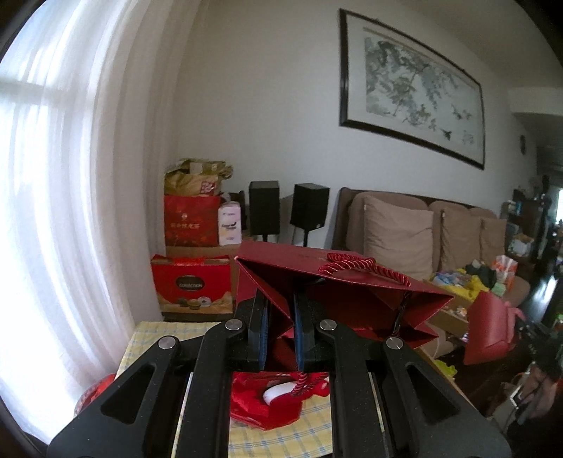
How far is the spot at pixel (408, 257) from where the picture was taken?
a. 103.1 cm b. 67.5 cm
a
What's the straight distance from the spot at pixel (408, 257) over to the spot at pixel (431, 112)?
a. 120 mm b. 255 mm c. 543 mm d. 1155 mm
d
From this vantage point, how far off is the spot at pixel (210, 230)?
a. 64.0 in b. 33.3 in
b
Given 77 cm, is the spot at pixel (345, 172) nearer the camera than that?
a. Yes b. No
b
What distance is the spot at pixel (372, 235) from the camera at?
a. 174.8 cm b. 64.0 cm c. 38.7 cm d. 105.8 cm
d
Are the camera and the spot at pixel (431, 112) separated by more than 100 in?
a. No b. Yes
a
